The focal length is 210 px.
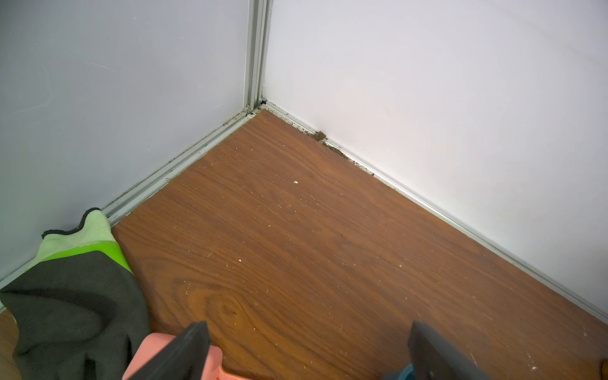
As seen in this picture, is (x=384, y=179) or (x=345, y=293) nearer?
(x=345, y=293)

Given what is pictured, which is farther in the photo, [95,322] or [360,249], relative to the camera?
[360,249]

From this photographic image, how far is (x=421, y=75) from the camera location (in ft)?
1.24

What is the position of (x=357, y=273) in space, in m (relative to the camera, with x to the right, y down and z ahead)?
(0.086, 0.109, 0.346)

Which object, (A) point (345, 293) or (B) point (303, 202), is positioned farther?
(B) point (303, 202)

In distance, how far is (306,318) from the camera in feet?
0.95

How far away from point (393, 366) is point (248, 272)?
0.23 metres

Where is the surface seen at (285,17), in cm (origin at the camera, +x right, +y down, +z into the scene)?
(-3.7, -34.1, 42.1)

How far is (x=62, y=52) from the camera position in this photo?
216 millimetres

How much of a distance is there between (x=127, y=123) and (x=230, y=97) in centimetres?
22.2

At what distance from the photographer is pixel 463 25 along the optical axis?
1.042 ft

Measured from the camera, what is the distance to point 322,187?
42.1cm

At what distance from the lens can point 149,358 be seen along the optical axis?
0.623 feet

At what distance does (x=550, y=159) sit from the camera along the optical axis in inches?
14.40

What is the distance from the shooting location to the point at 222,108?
0.47 m

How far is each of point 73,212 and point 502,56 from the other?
0.65 metres

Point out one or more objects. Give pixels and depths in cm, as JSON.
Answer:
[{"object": "grey-and-green fabric work glove", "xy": [75, 296], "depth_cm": 22.6}]

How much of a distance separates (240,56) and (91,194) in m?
0.35
